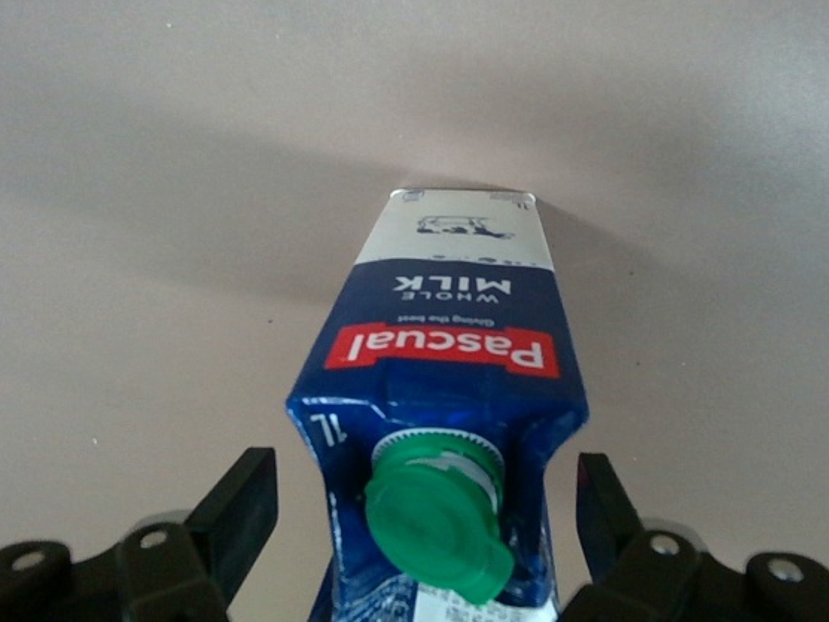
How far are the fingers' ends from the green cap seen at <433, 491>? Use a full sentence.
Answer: The distance separating the green cap seen at <433, 491> from the fingertips is 2.2 inches.
